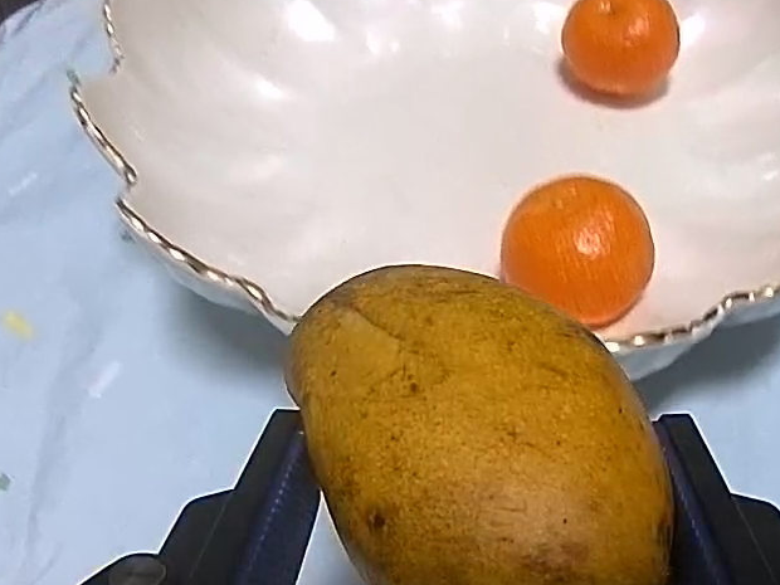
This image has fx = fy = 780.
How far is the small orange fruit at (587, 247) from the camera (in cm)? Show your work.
True span ≈ 4.3 cm
Edges: (514, 207), (648, 281)
Apparent span = sqrt((648 - 514)^2 + (281 - 207)^2) = 153 px
Depth = focal length * true span / apparent span = 780 * 4.3 / 153 = 21.9 cm
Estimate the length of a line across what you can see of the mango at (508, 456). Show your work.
True span ≈ 4.4 cm
Edges: (334, 522), (641, 406)
Apparent span = sqrt((641 - 334)^2 + (522 - 406)^2) = 328 px
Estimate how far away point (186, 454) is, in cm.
20.9
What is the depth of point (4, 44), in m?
0.347
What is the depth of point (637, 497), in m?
0.090
